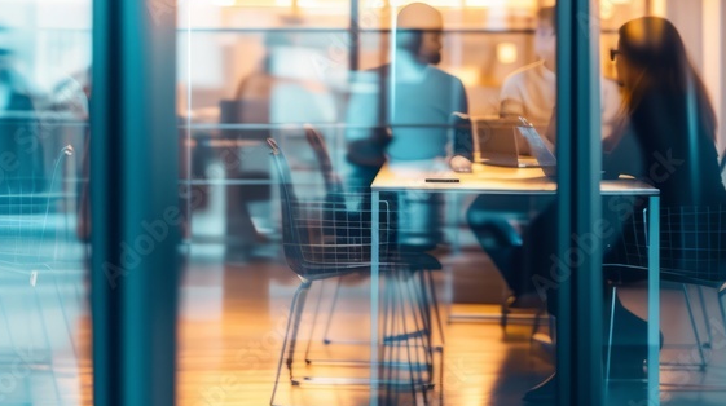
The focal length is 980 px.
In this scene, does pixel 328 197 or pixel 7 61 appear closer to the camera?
pixel 7 61

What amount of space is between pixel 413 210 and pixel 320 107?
1098 millimetres

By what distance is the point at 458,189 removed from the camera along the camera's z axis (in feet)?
10.6

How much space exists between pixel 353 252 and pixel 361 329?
606mm

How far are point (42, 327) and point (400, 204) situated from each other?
1.53 meters

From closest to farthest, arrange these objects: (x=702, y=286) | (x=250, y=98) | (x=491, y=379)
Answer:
1. (x=702, y=286)
2. (x=491, y=379)
3. (x=250, y=98)

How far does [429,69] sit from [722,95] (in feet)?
5.80

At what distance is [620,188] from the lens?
2.32 metres

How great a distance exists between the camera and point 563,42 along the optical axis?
2226 millimetres

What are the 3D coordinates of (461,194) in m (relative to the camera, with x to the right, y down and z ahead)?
(0.38, -0.03, 3.87)

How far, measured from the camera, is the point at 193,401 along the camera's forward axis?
7.93ft

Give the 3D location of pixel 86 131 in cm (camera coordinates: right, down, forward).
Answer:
(-61, -16, 212)

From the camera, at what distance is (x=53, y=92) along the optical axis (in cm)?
212

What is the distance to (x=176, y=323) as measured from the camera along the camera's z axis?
7.07 ft

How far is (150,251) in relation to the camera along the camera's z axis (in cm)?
209

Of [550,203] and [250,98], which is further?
[250,98]

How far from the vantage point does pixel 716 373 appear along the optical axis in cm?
248

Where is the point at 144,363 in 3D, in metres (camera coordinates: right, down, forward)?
(-0.47, 0.35, 2.11)

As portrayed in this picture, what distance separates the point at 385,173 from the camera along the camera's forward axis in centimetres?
364

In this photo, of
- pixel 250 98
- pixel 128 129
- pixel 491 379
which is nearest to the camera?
pixel 128 129

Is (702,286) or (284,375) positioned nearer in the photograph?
(702,286)

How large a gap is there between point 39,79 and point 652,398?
1.69 metres

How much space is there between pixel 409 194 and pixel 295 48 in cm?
103
